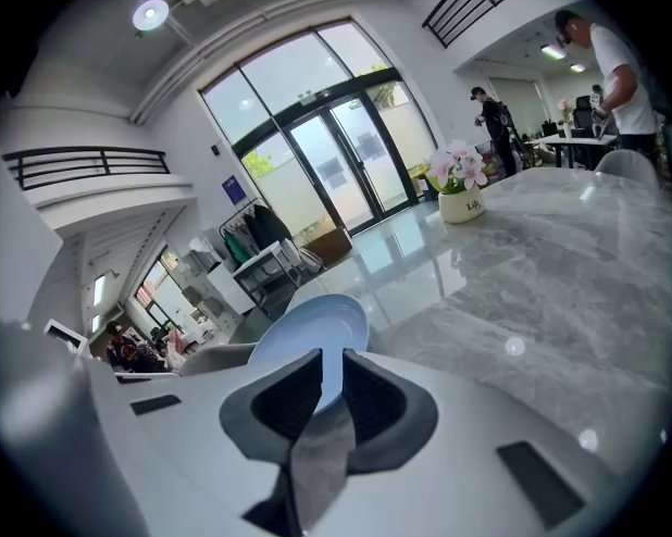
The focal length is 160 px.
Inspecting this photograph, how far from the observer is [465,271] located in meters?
0.24

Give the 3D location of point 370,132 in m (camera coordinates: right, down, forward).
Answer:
(0.627, -2.483, 2.462)

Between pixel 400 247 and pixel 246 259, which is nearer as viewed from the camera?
pixel 400 247

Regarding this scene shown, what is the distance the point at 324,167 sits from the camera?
105.19 inches

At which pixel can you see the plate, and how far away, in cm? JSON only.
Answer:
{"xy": [309, 331], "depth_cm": 32.2}

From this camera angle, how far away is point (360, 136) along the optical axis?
2.49 metres

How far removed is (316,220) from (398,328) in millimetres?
2987

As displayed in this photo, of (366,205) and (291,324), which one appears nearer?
(291,324)

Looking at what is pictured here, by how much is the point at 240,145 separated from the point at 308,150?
1.25 m

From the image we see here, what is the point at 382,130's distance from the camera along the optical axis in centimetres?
243.4

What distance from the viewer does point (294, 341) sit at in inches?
12.48

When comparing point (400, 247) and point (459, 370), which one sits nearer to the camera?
point (459, 370)

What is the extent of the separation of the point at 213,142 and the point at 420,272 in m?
3.58

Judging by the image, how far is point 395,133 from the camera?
2.47 metres

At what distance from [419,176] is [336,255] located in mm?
2139

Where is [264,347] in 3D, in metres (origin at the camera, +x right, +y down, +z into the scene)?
(-0.146, 0.162, 0.303)

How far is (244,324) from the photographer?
2587 millimetres

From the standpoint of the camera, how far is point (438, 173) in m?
0.31
